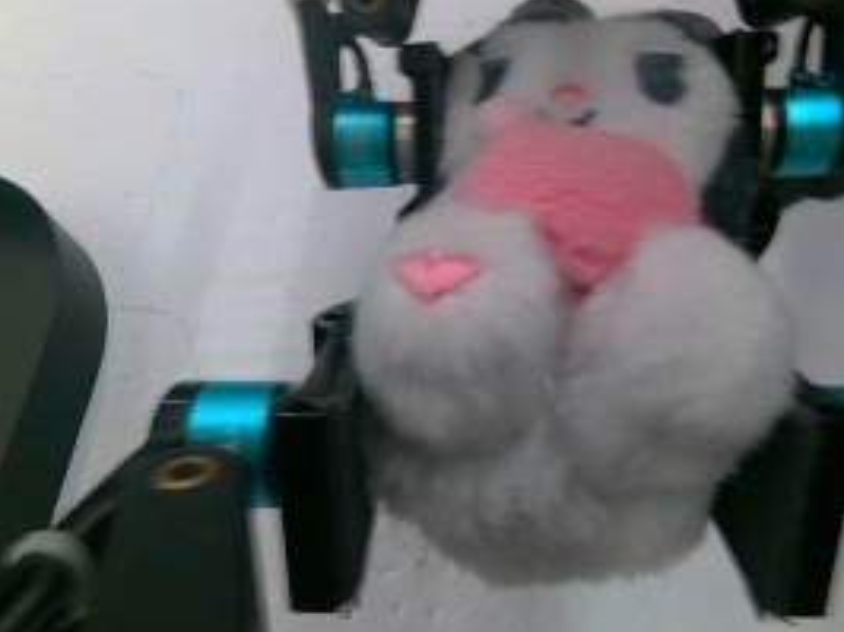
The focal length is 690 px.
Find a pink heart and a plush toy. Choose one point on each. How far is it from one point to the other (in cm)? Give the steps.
Pink heart: at (429, 277), depth: about 7.0 cm
Plush toy: at (575, 338), depth: about 7.3 cm
Offset in the image plane: about 1.6 cm
Depth offset = 7.3 - 7.0 = 0.3 cm
Straight-line distance = sqrt(offset in the image plane^2 + depth offset^2) = sqrt(1.6^2 + 0.3^2) = 1.6 cm
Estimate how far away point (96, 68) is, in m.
0.335
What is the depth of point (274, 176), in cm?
29.0
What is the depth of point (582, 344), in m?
0.072
